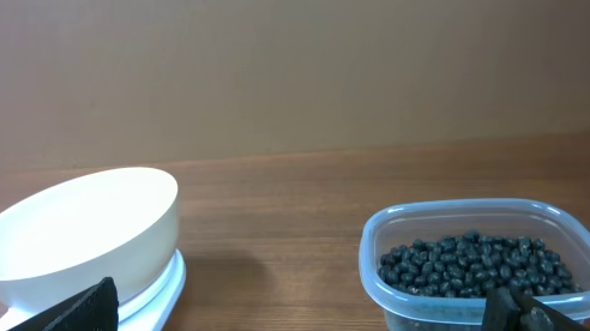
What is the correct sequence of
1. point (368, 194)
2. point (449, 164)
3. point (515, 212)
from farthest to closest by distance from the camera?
point (449, 164)
point (368, 194)
point (515, 212)

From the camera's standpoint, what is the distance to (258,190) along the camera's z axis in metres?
0.548

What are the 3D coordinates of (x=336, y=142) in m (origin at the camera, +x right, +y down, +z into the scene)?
(0.067, -0.038, 0.629)

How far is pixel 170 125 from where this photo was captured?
0.655m

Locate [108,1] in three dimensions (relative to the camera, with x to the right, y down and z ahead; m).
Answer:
(-0.276, -0.242, 0.577)

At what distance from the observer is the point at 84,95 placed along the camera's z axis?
651mm

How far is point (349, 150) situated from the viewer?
0.621m

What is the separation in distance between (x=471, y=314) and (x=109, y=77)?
0.616m

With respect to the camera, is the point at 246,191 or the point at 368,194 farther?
the point at 246,191

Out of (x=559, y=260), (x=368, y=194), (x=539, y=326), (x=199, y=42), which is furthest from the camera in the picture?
(x=199, y=42)

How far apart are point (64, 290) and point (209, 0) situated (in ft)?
1.413

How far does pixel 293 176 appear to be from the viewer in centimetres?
56.7

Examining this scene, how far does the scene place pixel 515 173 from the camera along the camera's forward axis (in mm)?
491

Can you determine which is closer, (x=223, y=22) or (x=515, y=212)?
(x=515, y=212)

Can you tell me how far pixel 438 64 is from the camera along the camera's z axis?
55.2 centimetres

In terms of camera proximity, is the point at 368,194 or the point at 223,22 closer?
the point at 368,194

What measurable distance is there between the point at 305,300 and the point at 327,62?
1.166 feet

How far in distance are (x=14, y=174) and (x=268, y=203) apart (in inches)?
21.19

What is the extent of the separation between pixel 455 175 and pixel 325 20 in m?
0.278

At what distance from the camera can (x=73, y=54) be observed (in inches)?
24.46

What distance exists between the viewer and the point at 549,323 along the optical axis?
72mm

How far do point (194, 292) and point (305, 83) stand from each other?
34.5cm

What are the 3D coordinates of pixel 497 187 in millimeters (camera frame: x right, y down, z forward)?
(247, 27, 466)
